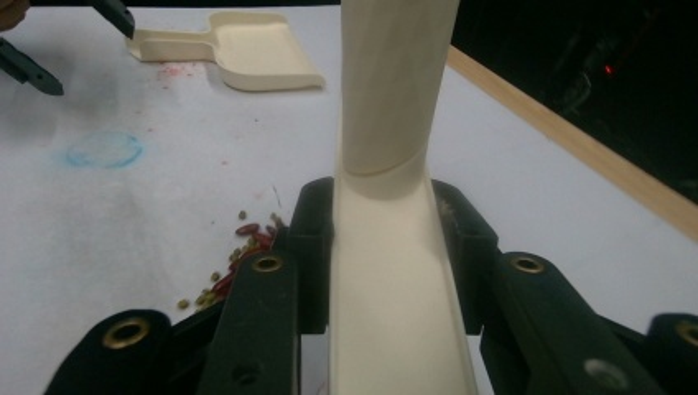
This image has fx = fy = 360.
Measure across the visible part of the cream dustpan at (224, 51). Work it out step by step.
Physical span ≈ 18.2 cm
Edges: (129, 51), (302, 51)
Span in the image = 302 − 129 = 173 px
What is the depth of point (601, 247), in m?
0.263
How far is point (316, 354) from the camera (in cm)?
17.7
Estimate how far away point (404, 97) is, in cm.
8.3
